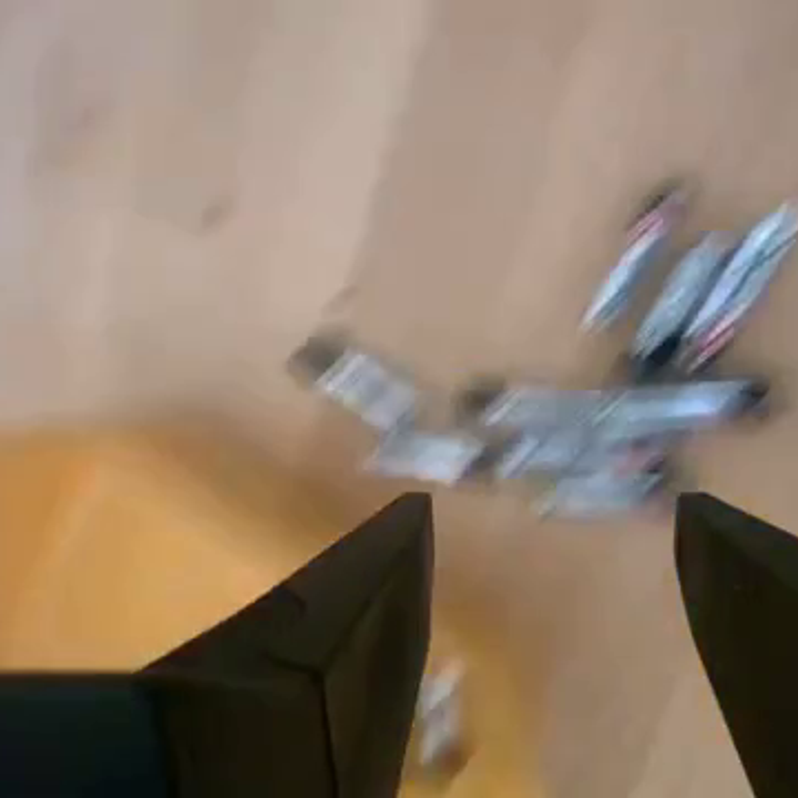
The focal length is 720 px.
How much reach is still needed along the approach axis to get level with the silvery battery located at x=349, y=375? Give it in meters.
Something like 0.117 meters.

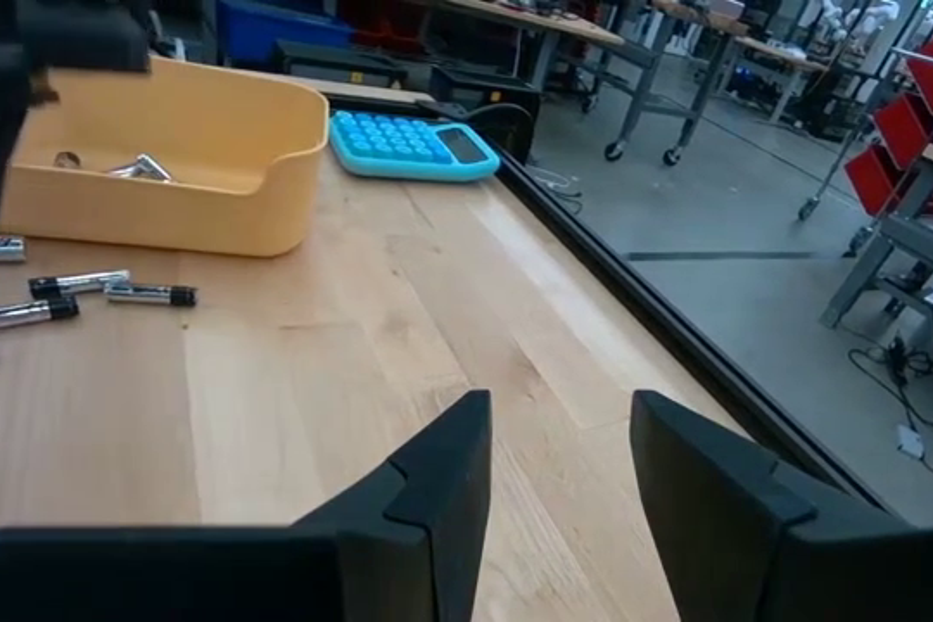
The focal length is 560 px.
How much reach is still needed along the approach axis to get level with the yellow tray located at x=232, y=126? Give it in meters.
Something like 0.362 meters.

